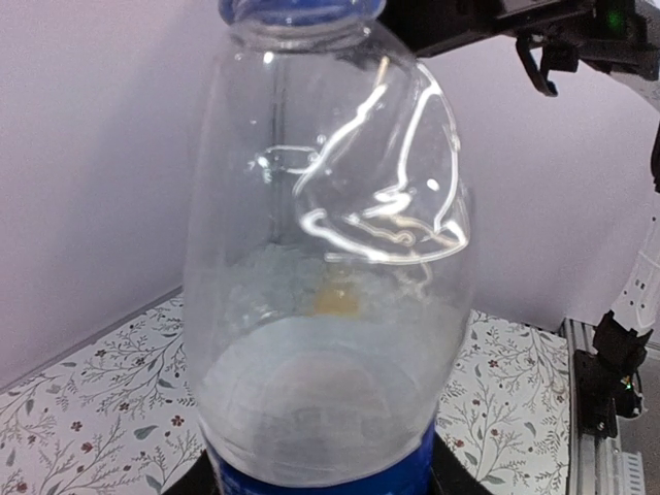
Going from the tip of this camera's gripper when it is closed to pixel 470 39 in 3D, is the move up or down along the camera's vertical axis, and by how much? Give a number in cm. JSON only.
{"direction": "up", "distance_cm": 14.1}

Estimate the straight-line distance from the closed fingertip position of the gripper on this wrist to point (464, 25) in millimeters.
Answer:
158

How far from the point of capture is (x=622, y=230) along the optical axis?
0.516 m

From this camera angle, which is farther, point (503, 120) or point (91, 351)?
point (503, 120)

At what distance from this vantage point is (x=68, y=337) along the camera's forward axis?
46.6cm

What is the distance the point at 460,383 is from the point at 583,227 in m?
0.388

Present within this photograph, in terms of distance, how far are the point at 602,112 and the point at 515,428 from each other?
1.784 ft

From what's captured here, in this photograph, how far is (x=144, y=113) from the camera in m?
0.506

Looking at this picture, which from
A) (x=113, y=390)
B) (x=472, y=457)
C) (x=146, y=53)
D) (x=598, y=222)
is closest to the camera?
(x=472, y=457)

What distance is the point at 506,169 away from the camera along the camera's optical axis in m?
0.592

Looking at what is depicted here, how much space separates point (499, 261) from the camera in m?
0.657

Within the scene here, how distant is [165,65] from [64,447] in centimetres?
59.6

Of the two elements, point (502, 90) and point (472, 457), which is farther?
point (502, 90)

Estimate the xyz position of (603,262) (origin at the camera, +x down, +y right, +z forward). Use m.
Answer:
(0.039, 0.555, 0.554)

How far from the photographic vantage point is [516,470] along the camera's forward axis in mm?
324

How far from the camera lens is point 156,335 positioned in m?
0.521

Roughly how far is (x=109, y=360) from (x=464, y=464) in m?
0.516

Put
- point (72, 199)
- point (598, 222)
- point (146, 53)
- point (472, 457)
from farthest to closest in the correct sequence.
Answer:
point (598, 222)
point (146, 53)
point (72, 199)
point (472, 457)

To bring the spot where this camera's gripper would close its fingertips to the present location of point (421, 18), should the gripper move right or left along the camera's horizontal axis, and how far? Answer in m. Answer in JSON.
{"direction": "right", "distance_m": 0.044}

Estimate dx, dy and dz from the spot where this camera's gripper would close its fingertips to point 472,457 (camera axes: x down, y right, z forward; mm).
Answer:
(211, 179, 257)

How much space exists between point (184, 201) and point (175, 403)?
1.255 feet

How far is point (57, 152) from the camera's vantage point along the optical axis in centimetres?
39.0

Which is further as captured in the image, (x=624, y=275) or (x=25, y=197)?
(x=624, y=275)

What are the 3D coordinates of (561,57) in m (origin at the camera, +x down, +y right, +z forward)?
(-0.118, 0.149, 0.167)

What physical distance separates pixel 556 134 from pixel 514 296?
341 millimetres

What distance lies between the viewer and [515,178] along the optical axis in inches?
23.24

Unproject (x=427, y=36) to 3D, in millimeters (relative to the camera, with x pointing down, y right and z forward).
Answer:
(-95, 47, 139)
